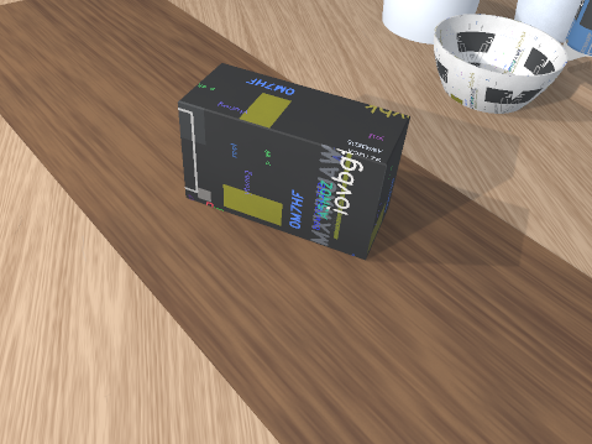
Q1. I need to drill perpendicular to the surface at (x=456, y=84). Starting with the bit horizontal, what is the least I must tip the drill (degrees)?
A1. Roughly 24 deg

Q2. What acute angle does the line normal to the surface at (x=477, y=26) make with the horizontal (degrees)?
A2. Roughly 15 deg

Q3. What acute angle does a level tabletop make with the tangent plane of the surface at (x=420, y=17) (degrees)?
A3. Roughly 86 deg

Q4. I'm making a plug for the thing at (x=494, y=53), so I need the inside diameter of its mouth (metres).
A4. Roughly 0.109 m

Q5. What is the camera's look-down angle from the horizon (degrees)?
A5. Roughly 45 deg

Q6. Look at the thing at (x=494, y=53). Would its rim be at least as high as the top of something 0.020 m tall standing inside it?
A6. Yes

